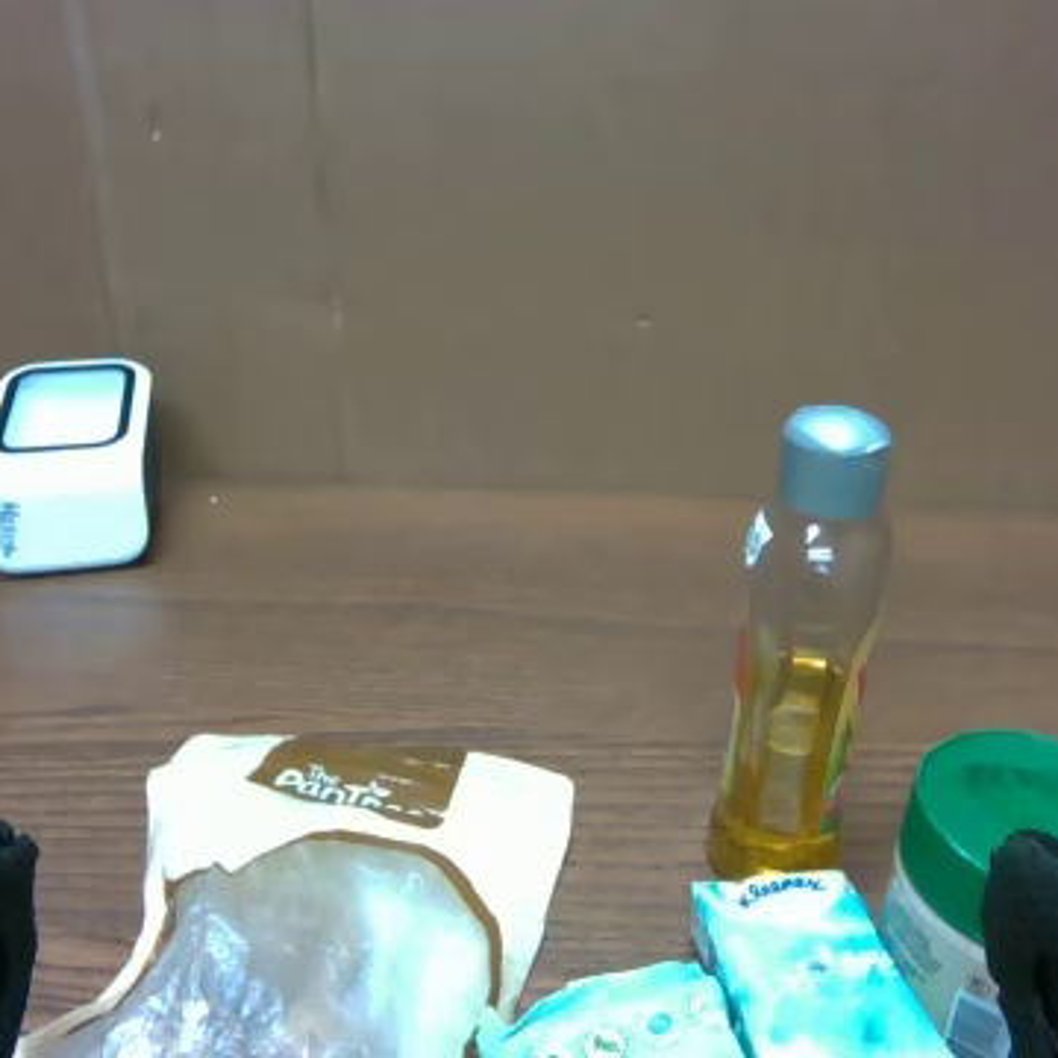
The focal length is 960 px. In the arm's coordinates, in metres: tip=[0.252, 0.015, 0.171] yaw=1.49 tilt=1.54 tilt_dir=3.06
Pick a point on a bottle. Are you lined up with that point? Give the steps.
Bottle: pixel (821, 527)
Going straight down, the gripper lands: below the image
Error right in the image ≈ 0.085 m
Error up in the image ≈ 0.177 m
Image right, in the arm's axes = (cos(yaw), sin(yaw)) = (cos(1.49), sin(1.49)) = (0.081, 0.997)
Image up, in the arm's axes = (-sin(yaw), cos(yaw)) = (-0.997, 0.081)
Move = error right × image right + error up × image up = 0.085 × (0.081, 0.997) + 0.177 × (-0.997, 0.081) = (-0.170, 0.099) m
Target = tip + move = (0.252, 0.015) + (-0.170, 0.099) = (0.082, 0.114) m
Distance to move = √((-0.170)² + 0.099²) = 0.197 m
Lined up (within 0.02 m)? 0.197 ≥ 0.02, so no
